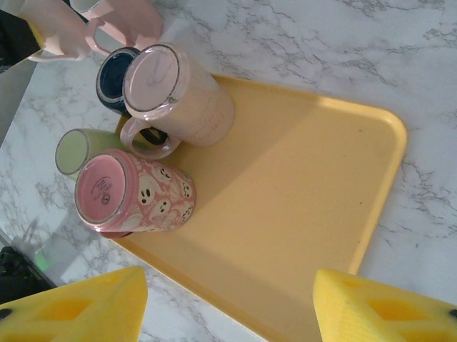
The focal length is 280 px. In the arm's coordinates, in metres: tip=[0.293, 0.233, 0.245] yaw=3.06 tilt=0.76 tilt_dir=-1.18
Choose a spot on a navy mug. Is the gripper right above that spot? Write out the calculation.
Navy mug: pixel (111, 73)
Spot straight below the gripper: (316, 252)
Gap right in the image ≈ -0.226 m
Gap up in the image ≈ 0.219 m
Image right, in the arm's axes = (cos(yaw), sin(yaw)) = (cos(3.06), sin(3.06)) = (-0.997, 0.082)
Image up, in the arm's axes = (-sin(yaw), cos(yaw)) = (-0.082, -0.997)
Move = gap right × image right + gap up × image up = -0.226 × (-0.997, 0.082) + 0.219 × (-0.082, -0.997) = (0.207, -0.237) m
Goal = tip + move = (0.293, 0.233) + (0.207, -0.237) = (0.500, -0.004) m
Distance to move = √(0.207² + (-0.237)²) = 0.315 m
Lined up (within 0.02 m)? 0.315 ≥ 0.02, so no
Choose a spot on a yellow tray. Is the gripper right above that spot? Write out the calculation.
Yellow tray: pixel (294, 185)
Spot straight below the gripper: (316, 252)
Gap right in the image ≈ -0.019 m
Gap up in the image ≈ 0.073 m
Image right, in the arm's axes = (cos(yaw), sin(yaw)) = (cos(3.06), sin(3.06)) = (-0.997, 0.082)
Image up, in the arm's axes = (-sin(yaw), cos(yaw)) = (-0.082, -0.997)
Move = gap right × image right + gap up × image up = -0.019 × (-0.997, 0.082) + 0.073 × (-0.082, -0.997) = (0.013, -0.074) m
Goal = tip + move = (0.293, 0.233) + (0.013, -0.074) = (0.306, 0.159) m
Distance to move = √(0.013² + (-0.074)²) = 0.075 m
Lined up (within 0.02 m)? 0.075 ≥ 0.02, so no
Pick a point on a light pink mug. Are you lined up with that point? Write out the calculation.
Light pink mug: pixel (132, 23)
Spot straight below the gripper: (316, 252)
Gap right in the image ≈ -0.222 m
Gap up in the image ≈ 0.312 m
Image right, in the arm's axes = (cos(yaw), sin(yaw)) = (cos(3.06), sin(3.06)) = (-0.997, 0.082)
Image up, in the arm's axes = (-sin(yaw), cos(yaw)) = (-0.082, -0.997)
Move = gap right × image right + gap up × image up = -0.222 × (-0.997, 0.082) + 0.312 × (-0.082, -0.997) = (0.196, -0.329) m
Goal = tip + move = (0.293, 0.233) + (0.196, -0.329) = (0.489, -0.096) m
Distance to move = √(0.196² + (-0.329)²) = 0.383 m
Lined up (within 0.02 m)? 0.383 ≥ 0.02, so no
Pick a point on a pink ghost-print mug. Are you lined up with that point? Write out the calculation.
Pink ghost-print mug: pixel (126, 192)
Spot straight below the gripper: (316, 252)
Gap right in the image ≈ -0.157 m
Gap up in the image ≈ 0.056 m
Image right, in the arm's axes = (cos(yaw), sin(yaw)) = (cos(3.06), sin(3.06)) = (-0.997, 0.082)
Image up, in the arm's axes = (-sin(yaw), cos(yaw)) = (-0.082, -0.997)
Move = gap right × image right + gap up × image up = -0.157 × (-0.997, 0.082) + 0.056 × (-0.082, -0.997) = (0.152, -0.069) m
Goal = tip + move = (0.293, 0.233) + (0.152, -0.069) = (0.445, 0.164) m
Distance to move = √(0.152² + (-0.069)²) = 0.167 m
Lined up (within 0.02 m)? 0.167 ≥ 0.02, so no
